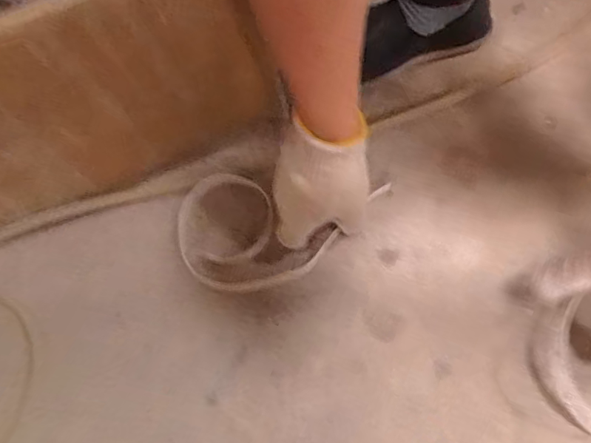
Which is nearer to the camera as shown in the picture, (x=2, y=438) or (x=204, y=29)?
(x=204, y=29)

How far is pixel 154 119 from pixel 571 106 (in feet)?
1.547

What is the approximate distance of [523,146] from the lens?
20.88 inches

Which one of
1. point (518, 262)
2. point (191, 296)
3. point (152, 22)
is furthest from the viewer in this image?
point (191, 296)

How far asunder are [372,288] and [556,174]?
248mm

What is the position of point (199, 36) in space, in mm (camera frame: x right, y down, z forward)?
(-83, -164, 437)

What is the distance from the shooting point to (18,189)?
0.511 metres

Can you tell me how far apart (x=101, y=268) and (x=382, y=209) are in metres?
0.315

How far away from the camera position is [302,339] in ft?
1.583

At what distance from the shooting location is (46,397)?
493 mm

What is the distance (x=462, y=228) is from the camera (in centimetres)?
49.9

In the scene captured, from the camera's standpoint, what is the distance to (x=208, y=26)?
16.94 inches

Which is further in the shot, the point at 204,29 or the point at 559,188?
the point at 559,188

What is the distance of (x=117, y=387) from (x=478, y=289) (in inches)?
14.76

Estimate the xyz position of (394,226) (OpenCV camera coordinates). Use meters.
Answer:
(0.109, 0.006, 0.509)

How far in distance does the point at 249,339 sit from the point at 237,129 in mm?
231

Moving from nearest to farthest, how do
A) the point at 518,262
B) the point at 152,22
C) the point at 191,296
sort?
1. the point at 152,22
2. the point at 518,262
3. the point at 191,296

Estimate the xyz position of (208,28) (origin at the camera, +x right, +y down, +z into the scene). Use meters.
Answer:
(-0.074, -0.170, 0.432)

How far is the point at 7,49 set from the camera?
38.3 cm

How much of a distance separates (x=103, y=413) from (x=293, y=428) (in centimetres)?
18.6

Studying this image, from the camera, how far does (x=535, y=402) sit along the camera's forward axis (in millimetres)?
416

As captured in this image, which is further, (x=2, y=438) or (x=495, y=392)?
(x=2, y=438)

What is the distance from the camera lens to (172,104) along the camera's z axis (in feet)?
1.613
